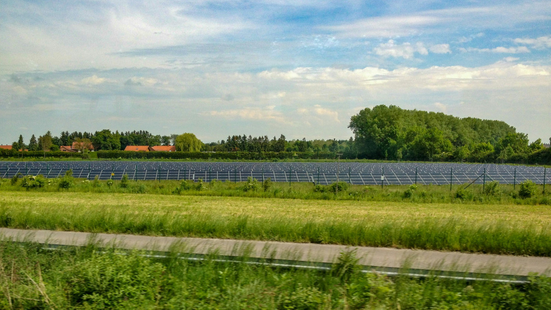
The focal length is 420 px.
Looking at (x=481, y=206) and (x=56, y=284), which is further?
(x=481, y=206)

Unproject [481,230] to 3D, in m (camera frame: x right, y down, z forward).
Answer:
(4.76, 1.74, 9.76)

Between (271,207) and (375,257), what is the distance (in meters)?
13.2

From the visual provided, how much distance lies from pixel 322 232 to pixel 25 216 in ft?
25.7

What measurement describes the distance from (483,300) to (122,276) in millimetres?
5376

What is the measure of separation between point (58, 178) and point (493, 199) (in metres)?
29.3

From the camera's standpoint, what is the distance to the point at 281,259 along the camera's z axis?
748 cm

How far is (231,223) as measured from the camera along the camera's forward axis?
10.4m

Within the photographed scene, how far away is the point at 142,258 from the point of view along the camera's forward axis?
23.1 ft

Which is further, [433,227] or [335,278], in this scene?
[433,227]

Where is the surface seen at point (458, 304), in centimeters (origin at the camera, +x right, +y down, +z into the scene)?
(260, 212, 601)

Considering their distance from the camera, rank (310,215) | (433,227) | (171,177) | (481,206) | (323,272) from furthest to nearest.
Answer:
(171,177) > (481,206) > (310,215) > (433,227) > (323,272)

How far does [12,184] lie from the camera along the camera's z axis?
29.7 meters

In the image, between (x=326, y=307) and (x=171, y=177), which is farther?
(x=171, y=177)

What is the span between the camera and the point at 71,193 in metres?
27.1

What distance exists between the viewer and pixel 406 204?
981 inches

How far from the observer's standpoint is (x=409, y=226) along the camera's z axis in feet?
33.3

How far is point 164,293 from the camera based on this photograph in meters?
6.44

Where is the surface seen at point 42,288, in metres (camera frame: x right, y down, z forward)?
(-3.44, 1.97, 6.24)

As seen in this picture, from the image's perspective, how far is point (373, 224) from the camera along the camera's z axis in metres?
10.5

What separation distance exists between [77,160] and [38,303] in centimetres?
7791

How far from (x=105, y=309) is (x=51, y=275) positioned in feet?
4.64

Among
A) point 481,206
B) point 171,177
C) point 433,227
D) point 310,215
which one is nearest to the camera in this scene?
point 433,227
